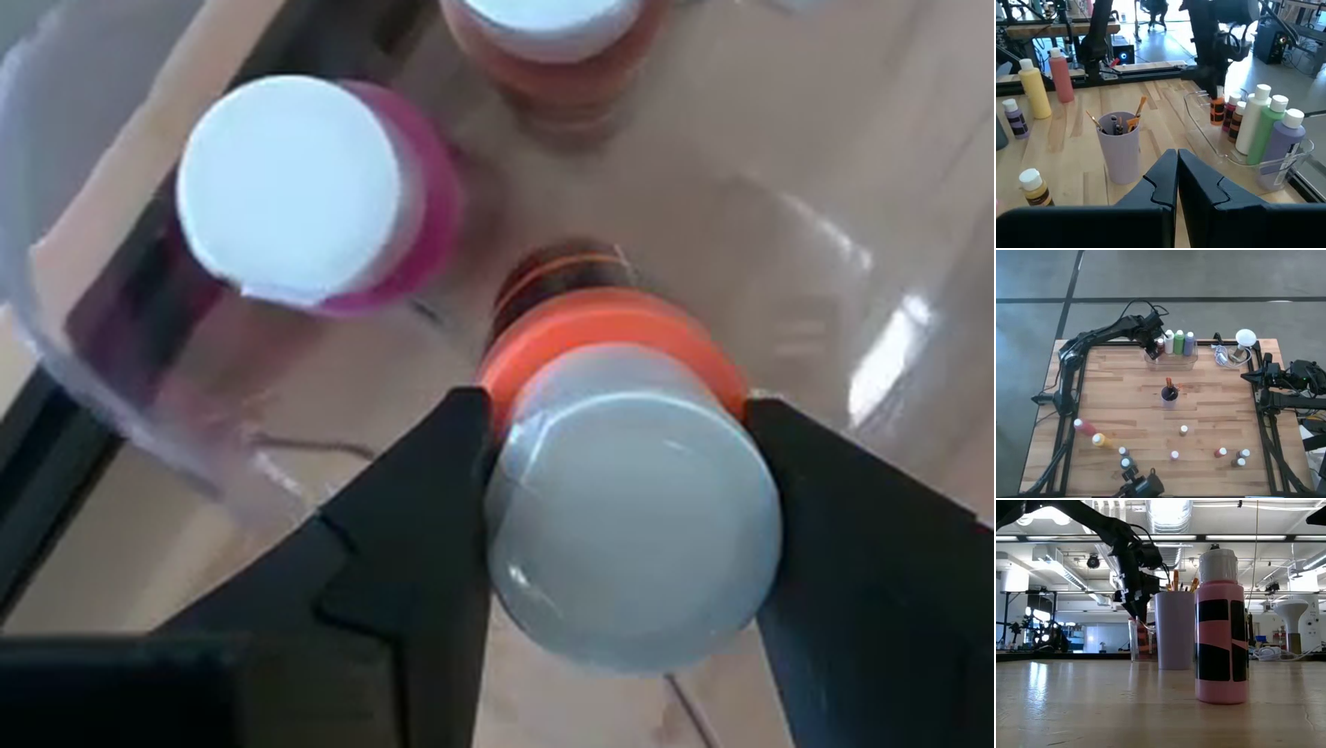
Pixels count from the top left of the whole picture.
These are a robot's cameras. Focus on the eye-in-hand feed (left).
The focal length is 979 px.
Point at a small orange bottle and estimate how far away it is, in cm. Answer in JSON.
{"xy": [609, 468], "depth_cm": 8.8}
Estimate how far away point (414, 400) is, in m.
0.220
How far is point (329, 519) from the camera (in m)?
0.075
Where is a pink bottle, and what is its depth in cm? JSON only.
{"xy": [309, 206], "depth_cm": 11.6}
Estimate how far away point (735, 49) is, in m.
0.213
